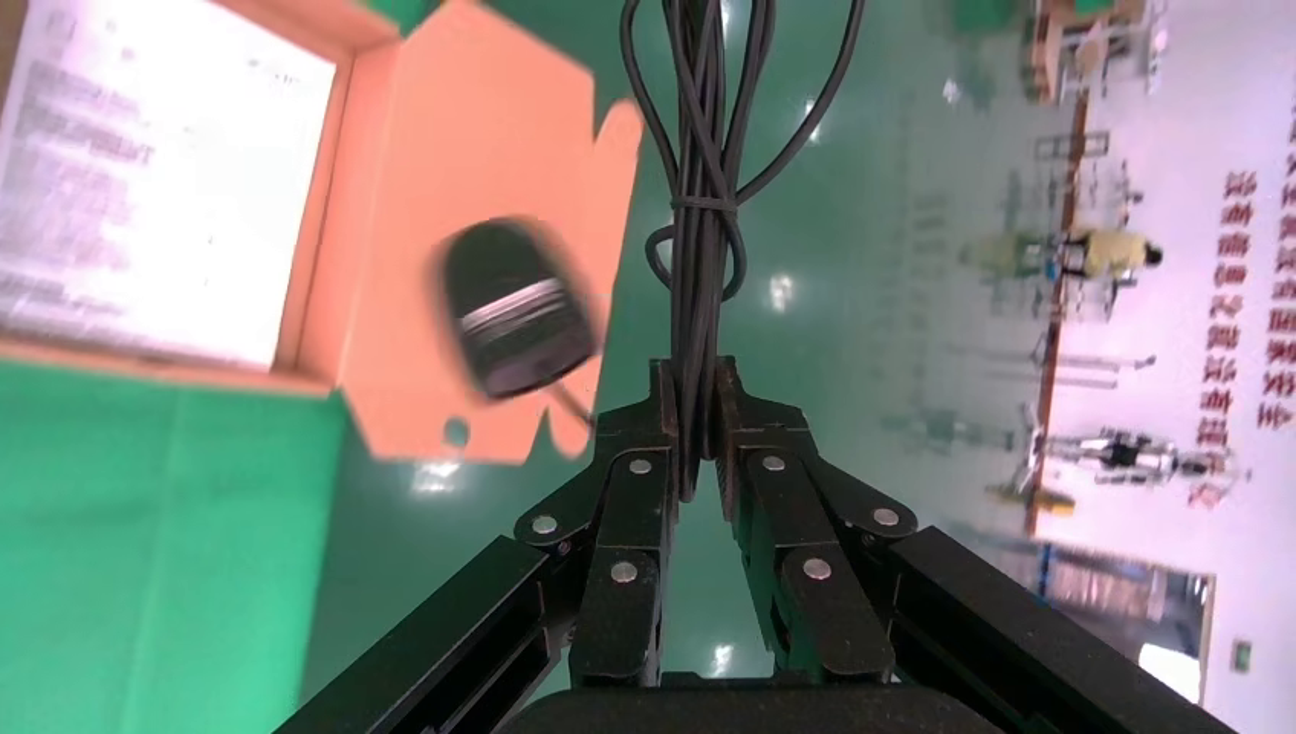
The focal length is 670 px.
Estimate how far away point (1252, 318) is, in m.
3.576
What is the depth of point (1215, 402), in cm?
365.7
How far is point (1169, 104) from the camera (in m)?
3.782
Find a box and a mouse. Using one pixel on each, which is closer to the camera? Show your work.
Box: pixel (460, 146), depth ≈ 46.0 cm
Mouse: pixel (515, 305), depth ≈ 51.3 cm
Comparison: 46.0 < 51.3
Closer: box
